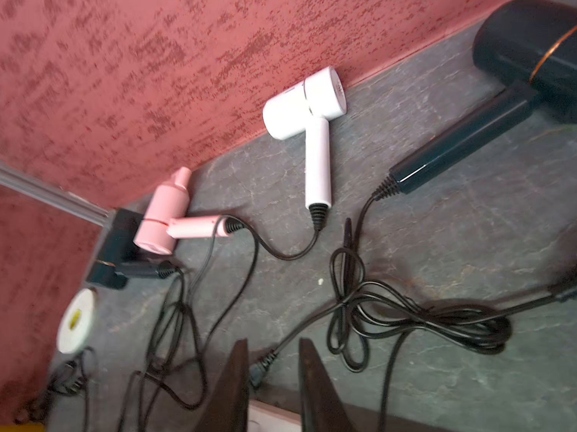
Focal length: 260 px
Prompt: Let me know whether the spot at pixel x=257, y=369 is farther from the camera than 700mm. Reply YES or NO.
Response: NO

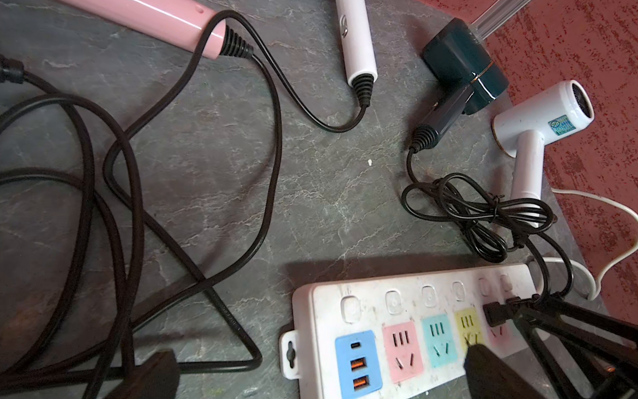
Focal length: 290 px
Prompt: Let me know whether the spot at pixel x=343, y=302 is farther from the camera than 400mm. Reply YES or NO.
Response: NO

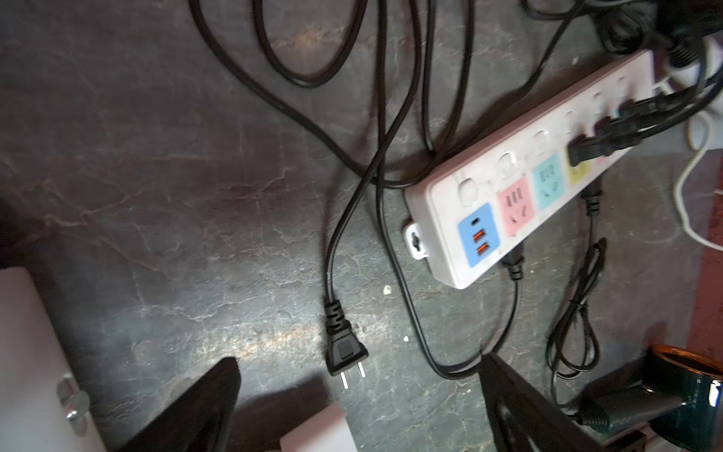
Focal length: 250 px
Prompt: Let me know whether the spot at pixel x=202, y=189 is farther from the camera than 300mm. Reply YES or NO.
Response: NO

